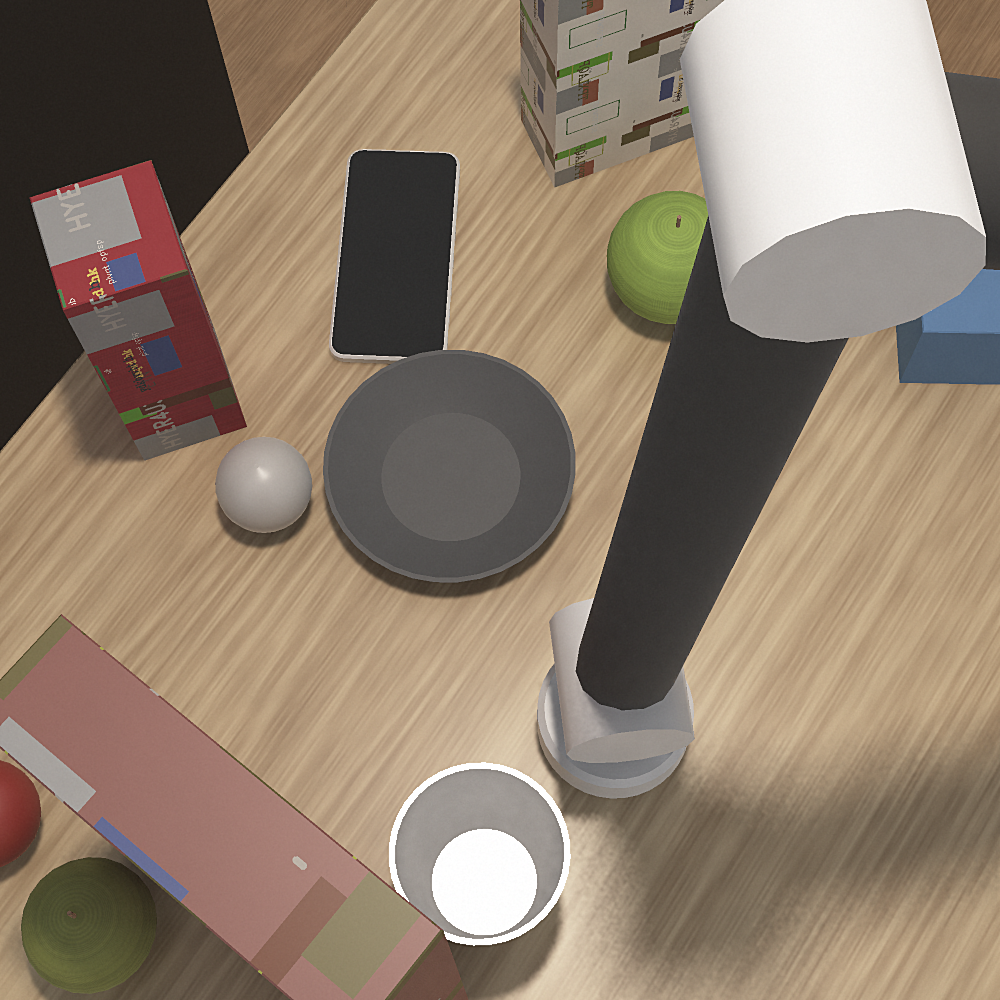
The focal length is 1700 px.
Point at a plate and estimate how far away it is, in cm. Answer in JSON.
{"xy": [449, 466], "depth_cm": 103.3}
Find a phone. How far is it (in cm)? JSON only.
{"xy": [395, 255], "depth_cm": 108.3}
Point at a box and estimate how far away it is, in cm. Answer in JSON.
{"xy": [138, 308], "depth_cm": 88.4}
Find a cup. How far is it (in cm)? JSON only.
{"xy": [480, 852], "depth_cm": 94.6}
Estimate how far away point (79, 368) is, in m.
1.07
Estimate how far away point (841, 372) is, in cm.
105.6
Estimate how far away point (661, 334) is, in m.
1.07
